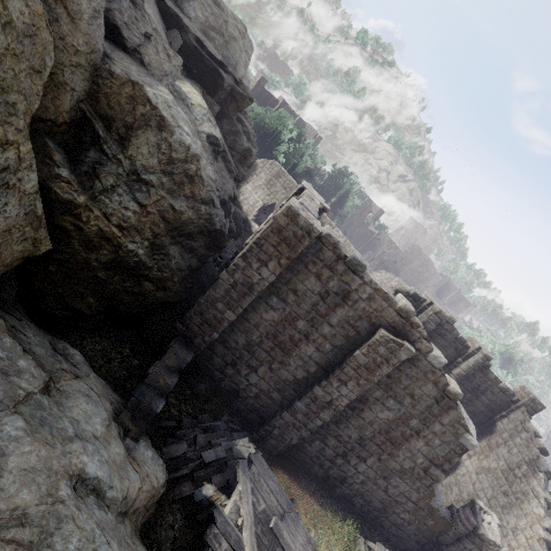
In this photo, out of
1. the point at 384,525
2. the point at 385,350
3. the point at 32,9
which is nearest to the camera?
the point at 32,9

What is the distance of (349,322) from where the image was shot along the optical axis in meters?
12.3

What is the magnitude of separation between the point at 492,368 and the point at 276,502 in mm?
63817

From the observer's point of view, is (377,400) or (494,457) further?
(494,457)

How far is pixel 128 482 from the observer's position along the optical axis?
7824 millimetres

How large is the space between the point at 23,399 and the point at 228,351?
684 centimetres

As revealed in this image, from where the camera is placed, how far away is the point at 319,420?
13.3m

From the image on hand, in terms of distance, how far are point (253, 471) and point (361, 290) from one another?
6.31m

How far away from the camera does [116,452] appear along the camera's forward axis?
812cm

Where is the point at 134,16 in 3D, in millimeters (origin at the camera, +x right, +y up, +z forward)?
(-4343, 7992, 11765)

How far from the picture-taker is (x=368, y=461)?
14.1m

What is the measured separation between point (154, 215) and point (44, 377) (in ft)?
16.4

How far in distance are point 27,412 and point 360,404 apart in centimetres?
1021

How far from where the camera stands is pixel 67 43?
8621mm

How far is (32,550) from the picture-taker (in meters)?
5.60

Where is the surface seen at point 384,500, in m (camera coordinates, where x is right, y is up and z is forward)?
(4.51, -9.25, 14.69)

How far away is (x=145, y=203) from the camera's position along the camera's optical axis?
34.2 ft

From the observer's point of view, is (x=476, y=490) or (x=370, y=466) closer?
(x=370, y=466)

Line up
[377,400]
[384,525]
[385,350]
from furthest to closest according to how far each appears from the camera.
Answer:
[384,525] → [377,400] → [385,350]

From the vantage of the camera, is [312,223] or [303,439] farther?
[303,439]

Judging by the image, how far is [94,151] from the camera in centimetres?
988

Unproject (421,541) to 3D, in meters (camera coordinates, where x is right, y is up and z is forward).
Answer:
(6.25, -11.32, 15.17)

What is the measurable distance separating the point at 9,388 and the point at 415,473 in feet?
45.2
